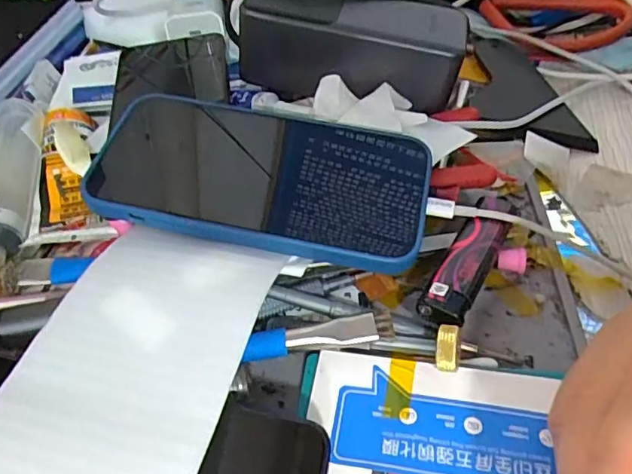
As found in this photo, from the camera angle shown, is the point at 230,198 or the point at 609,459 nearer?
the point at 609,459

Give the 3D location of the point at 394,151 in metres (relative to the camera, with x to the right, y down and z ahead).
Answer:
(0.041, -0.045, 0.281)

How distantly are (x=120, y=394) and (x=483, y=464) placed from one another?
0.431ft

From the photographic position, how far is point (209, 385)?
18.4 cm

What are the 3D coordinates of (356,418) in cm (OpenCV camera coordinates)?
(1.6, 7.0, 20.4)

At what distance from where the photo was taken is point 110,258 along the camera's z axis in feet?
0.78

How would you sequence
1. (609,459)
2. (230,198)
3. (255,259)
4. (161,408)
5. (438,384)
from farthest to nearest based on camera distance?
(230,198)
(255,259)
(438,384)
(161,408)
(609,459)

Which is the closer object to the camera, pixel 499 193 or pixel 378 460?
pixel 378 460

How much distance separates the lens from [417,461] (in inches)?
7.47

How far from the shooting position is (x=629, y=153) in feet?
1.02

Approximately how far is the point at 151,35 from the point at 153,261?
0.744 ft

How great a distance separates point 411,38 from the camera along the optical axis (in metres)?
0.29

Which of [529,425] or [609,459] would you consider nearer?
[609,459]

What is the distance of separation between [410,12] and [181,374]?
0.785 ft

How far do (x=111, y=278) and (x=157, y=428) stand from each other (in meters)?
0.08

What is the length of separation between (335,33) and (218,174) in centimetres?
10.4

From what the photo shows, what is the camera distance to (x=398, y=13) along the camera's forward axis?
30.7cm

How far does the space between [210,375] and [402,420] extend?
75 mm

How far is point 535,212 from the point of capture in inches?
10.91

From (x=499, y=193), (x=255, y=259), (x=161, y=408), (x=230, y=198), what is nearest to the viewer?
(x=161, y=408)

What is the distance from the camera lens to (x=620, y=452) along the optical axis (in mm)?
128

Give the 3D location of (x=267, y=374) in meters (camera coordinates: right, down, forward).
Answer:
(-0.022, 0.061, 0.231)

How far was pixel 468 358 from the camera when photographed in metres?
0.22
